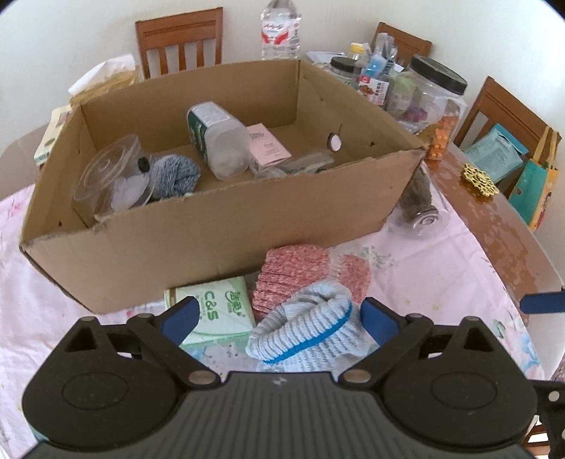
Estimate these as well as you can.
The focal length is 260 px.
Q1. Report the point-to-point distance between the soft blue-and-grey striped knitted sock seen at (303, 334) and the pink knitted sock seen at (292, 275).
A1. 57 mm

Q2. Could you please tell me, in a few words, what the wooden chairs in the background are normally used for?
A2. Sitting on

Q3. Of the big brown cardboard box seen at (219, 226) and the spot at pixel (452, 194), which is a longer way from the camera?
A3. the spot at pixel (452, 194)

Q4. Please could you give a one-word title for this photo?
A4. Sorting

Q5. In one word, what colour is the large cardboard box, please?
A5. Brown

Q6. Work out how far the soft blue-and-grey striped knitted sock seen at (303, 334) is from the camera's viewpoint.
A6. 128 mm

